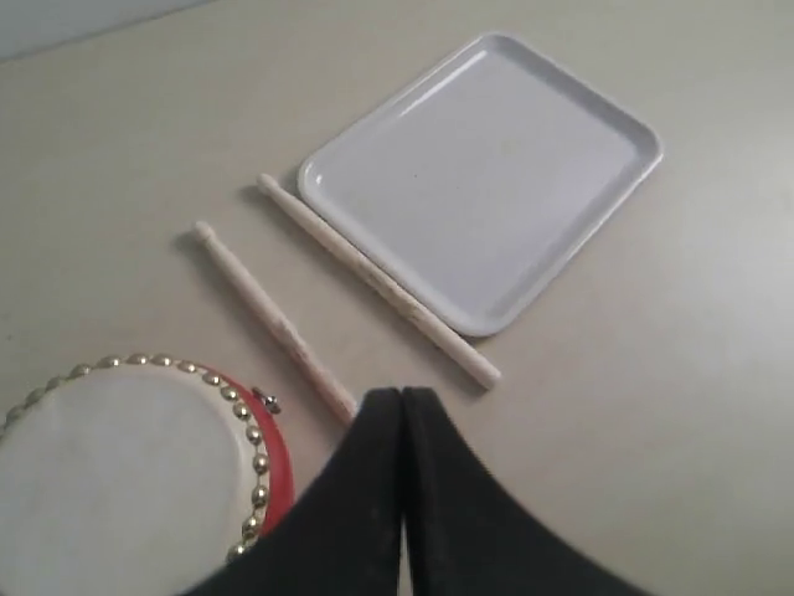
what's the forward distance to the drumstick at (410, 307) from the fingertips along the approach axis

27.9 cm

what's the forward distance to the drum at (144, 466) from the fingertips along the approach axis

11.1 cm

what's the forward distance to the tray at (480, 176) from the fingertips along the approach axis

37.6 cm

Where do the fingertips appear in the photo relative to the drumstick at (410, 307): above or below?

below

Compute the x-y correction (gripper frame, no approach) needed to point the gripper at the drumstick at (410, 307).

right: 0.9 cm, down: 9.7 cm

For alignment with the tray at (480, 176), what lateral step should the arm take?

right: 6.6 cm

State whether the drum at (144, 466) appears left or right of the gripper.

left

